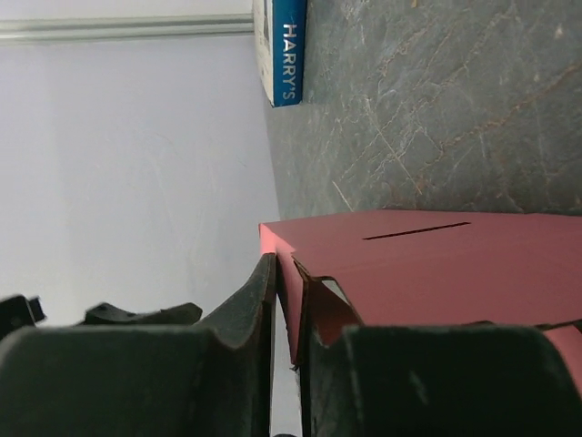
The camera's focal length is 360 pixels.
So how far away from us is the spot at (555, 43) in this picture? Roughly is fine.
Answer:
Looks like 10 centimeters.
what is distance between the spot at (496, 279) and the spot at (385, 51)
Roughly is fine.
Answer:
Roughly 16 centimeters.
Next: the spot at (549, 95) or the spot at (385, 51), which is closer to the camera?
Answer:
The spot at (549, 95) is closer.
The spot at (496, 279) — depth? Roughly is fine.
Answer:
Estimated at 8 centimeters.
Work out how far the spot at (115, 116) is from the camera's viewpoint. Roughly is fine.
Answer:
Close to 68 centimeters.
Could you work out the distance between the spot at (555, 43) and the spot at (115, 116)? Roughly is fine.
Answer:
My estimate is 72 centimeters.
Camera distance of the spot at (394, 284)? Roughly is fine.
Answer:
Close to 8 centimeters.
